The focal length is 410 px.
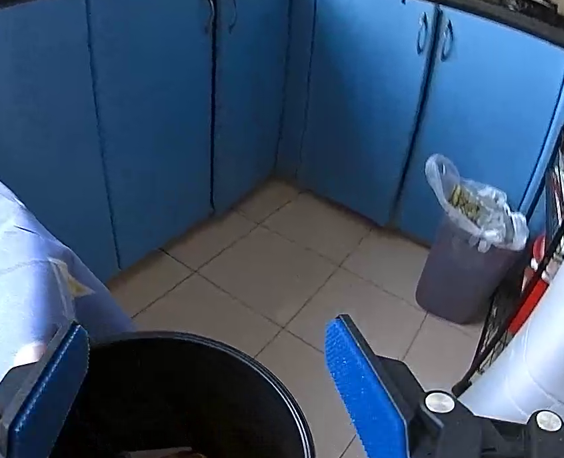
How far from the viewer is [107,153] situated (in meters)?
0.808

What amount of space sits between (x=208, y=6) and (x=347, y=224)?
0.818m

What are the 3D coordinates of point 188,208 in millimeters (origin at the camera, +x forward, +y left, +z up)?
(1144, 266, 59)

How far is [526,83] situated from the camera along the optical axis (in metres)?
0.878

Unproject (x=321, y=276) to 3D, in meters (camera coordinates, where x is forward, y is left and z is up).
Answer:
(1.165, -0.115, -0.134)

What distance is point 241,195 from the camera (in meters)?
1.353

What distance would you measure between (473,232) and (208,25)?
79.7 centimetres

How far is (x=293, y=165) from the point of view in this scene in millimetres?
1438

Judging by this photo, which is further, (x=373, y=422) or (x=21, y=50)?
(x=21, y=50)

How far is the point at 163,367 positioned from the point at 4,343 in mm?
152

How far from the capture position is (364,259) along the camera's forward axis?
1.240 metres

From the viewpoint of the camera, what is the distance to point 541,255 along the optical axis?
27.39 inches

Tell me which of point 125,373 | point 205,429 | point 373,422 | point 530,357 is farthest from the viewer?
point 530,357

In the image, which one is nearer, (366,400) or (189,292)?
(366,400)

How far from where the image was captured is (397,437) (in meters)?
0.073

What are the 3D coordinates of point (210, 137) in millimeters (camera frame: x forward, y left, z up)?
(1087, 192, 252)

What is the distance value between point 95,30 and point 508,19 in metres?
0.967

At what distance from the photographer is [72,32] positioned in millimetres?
602

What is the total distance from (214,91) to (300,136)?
418 millimetres

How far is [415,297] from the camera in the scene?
1140 mm

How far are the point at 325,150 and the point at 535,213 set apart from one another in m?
0.698

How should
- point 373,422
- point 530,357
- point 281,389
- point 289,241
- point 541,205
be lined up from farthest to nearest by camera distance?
point 289,241, point 541,205, point 530,357, point 281,389, point 373,422
